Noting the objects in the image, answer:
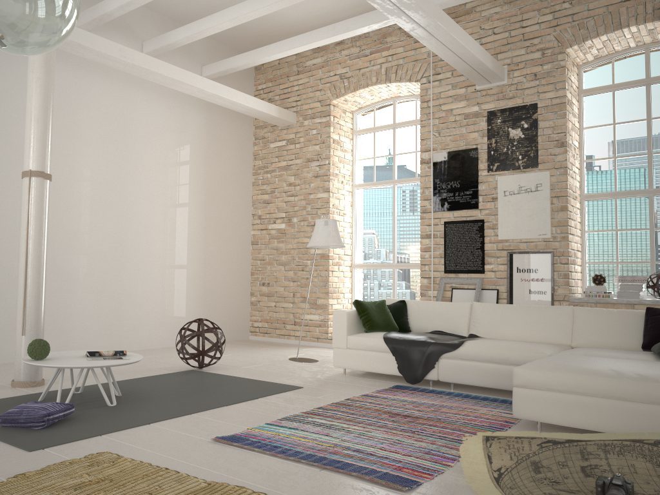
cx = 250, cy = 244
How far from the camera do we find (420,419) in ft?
13.4

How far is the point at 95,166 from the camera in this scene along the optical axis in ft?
24.2

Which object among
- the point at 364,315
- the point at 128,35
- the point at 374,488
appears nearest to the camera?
the point at 374,488

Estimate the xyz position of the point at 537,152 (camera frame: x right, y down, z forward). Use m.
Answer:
(3.41, -1.09, 6.82)

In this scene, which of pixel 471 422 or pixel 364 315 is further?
pixel 364 315

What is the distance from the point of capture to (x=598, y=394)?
11.6 feet

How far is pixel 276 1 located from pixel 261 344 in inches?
191

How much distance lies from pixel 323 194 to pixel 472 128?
7.68 ft

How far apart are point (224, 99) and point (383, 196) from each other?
2.87 m

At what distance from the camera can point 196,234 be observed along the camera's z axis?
8.72 metres

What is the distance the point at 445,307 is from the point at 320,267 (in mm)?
2817

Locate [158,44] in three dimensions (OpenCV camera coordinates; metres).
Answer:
(-1.25, -2.71, 7.78)

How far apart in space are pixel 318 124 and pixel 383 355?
4.40 metres

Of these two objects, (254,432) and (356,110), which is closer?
(254,432)

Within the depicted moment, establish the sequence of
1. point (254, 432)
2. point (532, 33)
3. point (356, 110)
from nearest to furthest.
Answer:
point (254, 432) → point (532, 33) → point (356, 110)

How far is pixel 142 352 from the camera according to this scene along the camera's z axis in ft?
24.9

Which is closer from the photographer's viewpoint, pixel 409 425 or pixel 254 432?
pixel 254 432

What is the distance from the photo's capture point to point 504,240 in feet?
23.0

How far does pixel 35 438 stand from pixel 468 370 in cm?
364

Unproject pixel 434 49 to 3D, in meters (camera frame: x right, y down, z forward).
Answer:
(1.98, -2.10, 6.19)

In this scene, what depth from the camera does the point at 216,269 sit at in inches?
355

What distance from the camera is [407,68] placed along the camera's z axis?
800 cm

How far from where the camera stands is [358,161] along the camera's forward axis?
922cm
